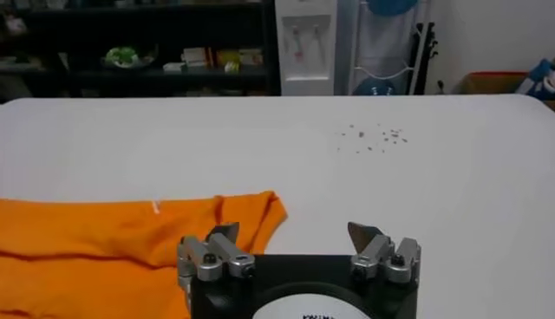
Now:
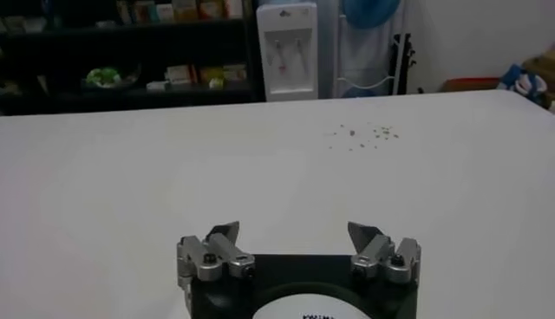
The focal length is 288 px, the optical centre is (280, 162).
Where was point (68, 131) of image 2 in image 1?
[87, 116]
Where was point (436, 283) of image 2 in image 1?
[429, 294]
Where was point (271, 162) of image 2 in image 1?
[280, 160]
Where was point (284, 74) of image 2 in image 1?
[300, 62]
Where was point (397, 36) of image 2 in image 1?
[420, 25]
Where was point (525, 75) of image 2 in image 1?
[554, 72]
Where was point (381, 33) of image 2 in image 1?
[403, 21]
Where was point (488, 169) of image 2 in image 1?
[496, 180]
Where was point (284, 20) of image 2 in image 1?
[303, 5]
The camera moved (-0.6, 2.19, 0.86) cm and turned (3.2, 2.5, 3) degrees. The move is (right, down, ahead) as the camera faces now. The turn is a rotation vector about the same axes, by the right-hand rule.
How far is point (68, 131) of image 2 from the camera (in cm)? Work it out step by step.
Same point in image 1: (87, 116)
Lens distortion: small
With the camera's turn undone = (87, 116) rotated by (-3.2, -2.5, -3) degrees = (68, 142)
Shift in y = 142 - 131 = 11 px
Pixels from centre = 142 - 162 = -20 px
Depth = (focal length * move down - pixels from centre * move ahead) / shift = (288 * 2.19 - (-20) * 0.86) / 11 = (630.72 - (-17.2)) / 11 = 647.92 / 11 = 58.9 cm
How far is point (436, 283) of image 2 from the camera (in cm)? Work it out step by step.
Same point in image 1: (429, 294)
Lens distortion: small
With the camera's turn undone = (429, 294) rotated by (-3.2, -2.5, -3) degrees = (424, 303)
Shift in y = 303 - 283 = 20 px
Pixels from centre = 303 - 162 = 141 px
Depth = (focal length * move down - pixels from centre * move ahead) / shift = (288 * 2.19 - 141 * 0.86) / 20 = (630.72 - 121.26) / 20 = 509.46 / 20 = 25.5 cm
